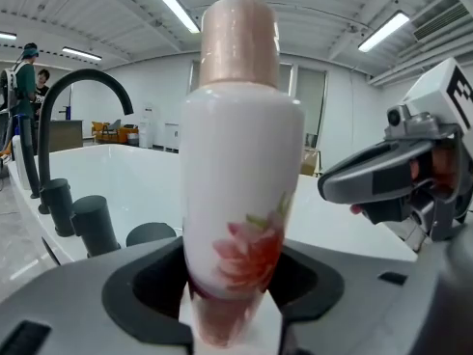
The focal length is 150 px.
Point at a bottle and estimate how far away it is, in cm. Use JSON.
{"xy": [242, 128], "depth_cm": 4.6}
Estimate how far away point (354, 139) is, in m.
2.907
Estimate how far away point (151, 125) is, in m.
4.106
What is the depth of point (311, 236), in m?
0.748
